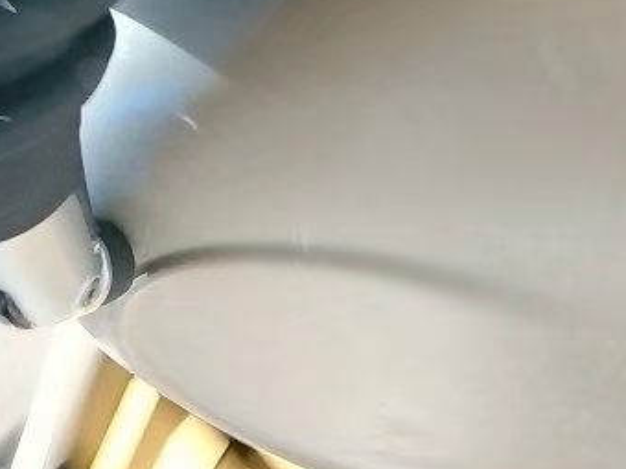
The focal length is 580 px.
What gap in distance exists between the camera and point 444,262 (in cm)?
17.8

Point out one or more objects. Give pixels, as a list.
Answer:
- plate (468, 212)

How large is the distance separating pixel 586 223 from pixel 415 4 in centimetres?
7.5

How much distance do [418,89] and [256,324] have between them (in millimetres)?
99

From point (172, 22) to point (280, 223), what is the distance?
0.072 metres

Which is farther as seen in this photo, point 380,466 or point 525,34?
point 380,466

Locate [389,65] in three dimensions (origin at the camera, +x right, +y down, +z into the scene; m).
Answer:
(0.019, -0.044, 0.155)

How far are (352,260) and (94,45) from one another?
0.368ft

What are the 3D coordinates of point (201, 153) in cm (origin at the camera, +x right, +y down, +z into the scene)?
(-3.3, -2.4, 17.2)

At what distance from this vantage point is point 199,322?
211 mm

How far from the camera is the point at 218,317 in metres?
0.209

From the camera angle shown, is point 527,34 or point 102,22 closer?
point 102,22

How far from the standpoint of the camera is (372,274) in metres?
0.184

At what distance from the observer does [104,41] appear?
89 mm

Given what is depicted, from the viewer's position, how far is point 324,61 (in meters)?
0.156

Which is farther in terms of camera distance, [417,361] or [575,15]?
[417,361]

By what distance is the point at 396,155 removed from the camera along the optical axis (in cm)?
16.5

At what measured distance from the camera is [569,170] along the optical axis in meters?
0.163
